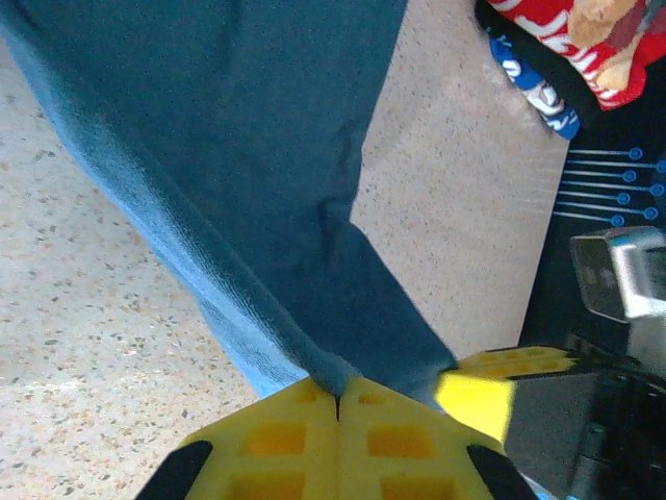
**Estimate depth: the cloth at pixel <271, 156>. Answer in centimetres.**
24.0 centimetres

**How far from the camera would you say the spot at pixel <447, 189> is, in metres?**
0.409 metres

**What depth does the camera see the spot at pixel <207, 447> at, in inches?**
2.4 inches

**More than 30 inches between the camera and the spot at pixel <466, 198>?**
No

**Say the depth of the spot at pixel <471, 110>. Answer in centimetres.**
41.4 centimetres

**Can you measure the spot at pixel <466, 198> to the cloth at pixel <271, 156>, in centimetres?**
27.3 centimetres

